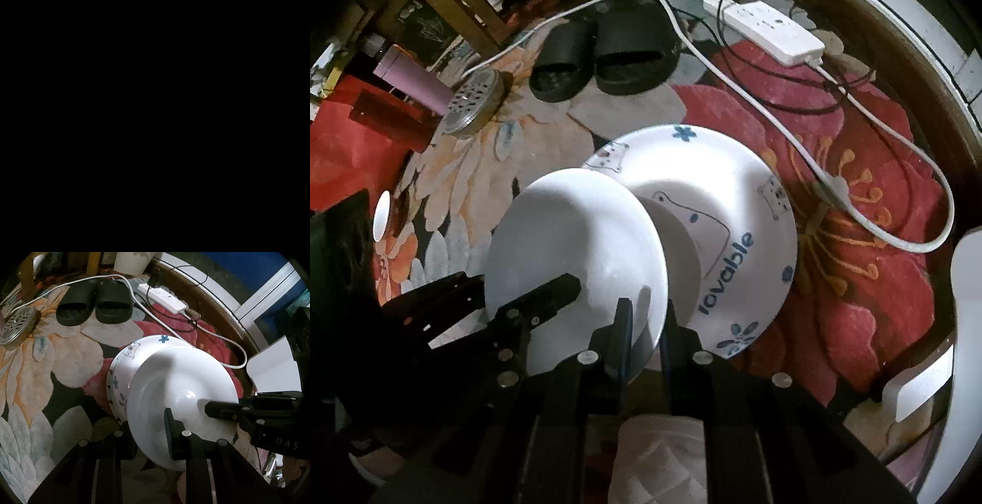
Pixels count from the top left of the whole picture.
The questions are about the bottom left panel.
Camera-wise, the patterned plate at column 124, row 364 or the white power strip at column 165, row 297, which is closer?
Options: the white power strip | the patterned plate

the patterned plate

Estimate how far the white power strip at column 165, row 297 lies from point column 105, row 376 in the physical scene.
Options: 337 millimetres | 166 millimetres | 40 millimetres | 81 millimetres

337 millimetres

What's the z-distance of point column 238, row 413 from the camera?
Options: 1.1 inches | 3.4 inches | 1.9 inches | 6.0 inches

3.4 inches

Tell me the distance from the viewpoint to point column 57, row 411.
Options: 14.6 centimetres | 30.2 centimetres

14.6 centimetres

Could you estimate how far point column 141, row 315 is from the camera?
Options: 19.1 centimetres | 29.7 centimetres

29.7 centimetres

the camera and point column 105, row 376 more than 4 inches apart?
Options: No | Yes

Yes

